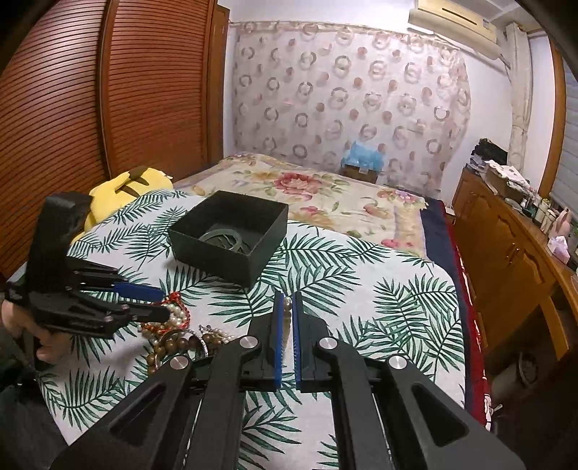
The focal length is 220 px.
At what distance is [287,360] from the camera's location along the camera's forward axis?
201 mm

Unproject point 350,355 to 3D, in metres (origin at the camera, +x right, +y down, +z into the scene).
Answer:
(0.023, 0.041, 0.073)

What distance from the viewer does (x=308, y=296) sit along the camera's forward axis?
0.268 meters

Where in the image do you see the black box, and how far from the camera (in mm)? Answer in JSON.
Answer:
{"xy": [231, 235], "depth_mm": 347}

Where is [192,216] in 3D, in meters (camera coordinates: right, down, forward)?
(-0.142, -0.041, 0.308)

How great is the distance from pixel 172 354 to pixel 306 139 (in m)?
2.135

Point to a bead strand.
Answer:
(287, 315)

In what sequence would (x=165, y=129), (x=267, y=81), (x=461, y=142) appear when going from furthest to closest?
(x=267, y=81), (x=461, y=142), (x=165, y=129)

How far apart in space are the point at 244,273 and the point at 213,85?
1452 mm

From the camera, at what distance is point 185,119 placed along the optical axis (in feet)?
3.439

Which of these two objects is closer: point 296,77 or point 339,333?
point 339,333

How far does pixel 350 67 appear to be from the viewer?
1.445m

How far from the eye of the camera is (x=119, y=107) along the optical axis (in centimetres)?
62.0

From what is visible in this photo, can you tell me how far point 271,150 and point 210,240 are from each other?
6.740ft

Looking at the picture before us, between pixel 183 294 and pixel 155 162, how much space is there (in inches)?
40.66

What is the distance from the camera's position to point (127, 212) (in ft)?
1.310

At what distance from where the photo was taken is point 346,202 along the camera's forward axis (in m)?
1.110

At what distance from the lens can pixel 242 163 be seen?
1.338m

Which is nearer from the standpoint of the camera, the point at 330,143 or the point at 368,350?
the point at 368,350
